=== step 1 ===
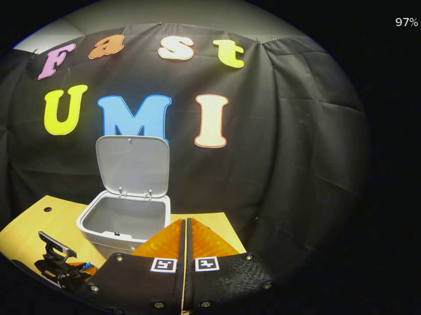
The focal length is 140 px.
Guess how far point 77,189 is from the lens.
19.5 inches
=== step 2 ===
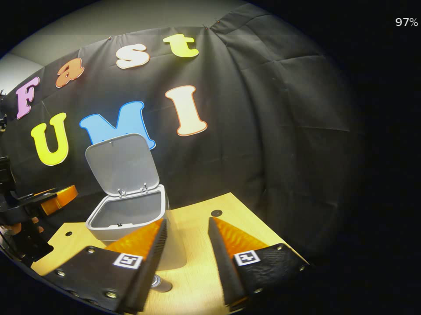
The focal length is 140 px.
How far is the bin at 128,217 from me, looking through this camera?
14.7 inches
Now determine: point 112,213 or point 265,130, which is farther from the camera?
point 265,130
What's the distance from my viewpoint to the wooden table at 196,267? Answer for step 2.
12.5 inches
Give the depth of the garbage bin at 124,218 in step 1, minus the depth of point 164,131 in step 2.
-11.8 inches
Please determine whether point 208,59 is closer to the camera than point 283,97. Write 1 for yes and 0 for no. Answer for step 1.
1
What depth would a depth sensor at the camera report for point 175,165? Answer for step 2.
27.5 inches
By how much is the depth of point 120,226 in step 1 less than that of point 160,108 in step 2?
10.8 inches
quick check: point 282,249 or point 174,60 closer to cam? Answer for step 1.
point 174,60
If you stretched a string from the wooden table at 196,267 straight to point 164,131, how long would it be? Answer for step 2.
26.3 inches
